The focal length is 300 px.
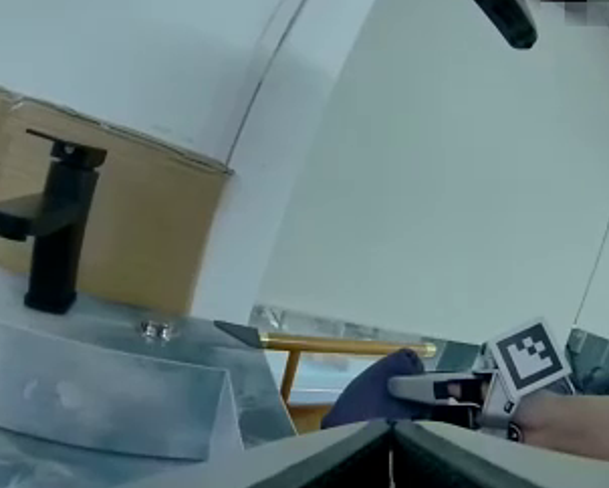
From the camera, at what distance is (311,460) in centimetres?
7.6

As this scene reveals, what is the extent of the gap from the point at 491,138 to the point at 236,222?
2.737 ft

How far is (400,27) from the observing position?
2.208 ft

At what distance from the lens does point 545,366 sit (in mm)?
215

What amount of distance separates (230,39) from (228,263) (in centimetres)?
32.2

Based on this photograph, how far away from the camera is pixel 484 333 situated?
99.2 cm

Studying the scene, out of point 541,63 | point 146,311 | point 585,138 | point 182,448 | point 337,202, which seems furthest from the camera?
point 585,138

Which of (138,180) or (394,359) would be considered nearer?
(394,359)

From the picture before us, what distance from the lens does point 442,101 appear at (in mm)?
750

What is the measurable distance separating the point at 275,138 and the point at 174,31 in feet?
0.697

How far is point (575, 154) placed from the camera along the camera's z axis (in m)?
0.989

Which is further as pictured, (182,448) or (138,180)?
(138,180)

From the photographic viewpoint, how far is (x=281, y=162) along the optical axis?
0.448 m

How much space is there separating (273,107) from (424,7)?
0.621m

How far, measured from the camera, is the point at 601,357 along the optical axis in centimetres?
189.6

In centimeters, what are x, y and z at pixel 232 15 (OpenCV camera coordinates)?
(-11.8, -33.0, 40.1)

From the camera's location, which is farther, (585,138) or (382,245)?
(585,138)

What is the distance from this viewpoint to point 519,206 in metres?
0.923

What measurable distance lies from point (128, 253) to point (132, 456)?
24.7cm

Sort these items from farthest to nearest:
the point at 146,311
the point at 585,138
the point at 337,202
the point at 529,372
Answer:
the point at 585,138 > the point at 337,202 > the point at 146,311 > the point at 529,372

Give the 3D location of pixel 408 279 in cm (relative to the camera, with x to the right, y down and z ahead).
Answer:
(29.3, 10.0, 82.8)

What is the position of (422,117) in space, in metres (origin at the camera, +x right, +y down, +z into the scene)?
(0.299, -0.344, 0.742)

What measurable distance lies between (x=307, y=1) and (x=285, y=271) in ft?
1.746
